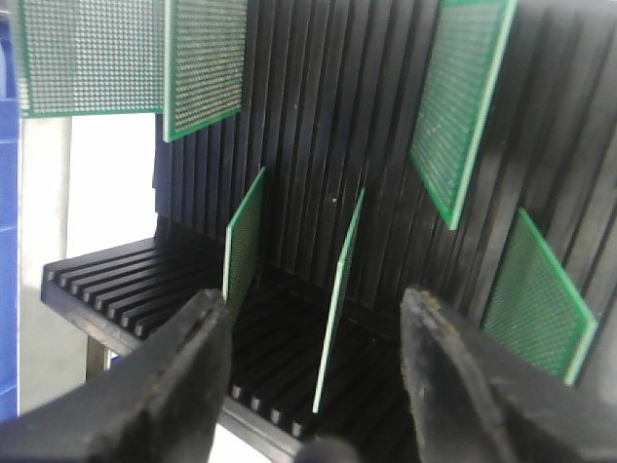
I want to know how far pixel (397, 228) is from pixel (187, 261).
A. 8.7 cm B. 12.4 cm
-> B
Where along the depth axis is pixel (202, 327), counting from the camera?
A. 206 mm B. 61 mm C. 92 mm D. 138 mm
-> C
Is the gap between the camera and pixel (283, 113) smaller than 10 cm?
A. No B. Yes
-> A
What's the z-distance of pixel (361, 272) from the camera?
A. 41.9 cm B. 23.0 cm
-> B
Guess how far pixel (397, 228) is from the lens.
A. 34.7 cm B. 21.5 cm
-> B
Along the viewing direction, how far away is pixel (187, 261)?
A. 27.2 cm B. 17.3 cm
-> A
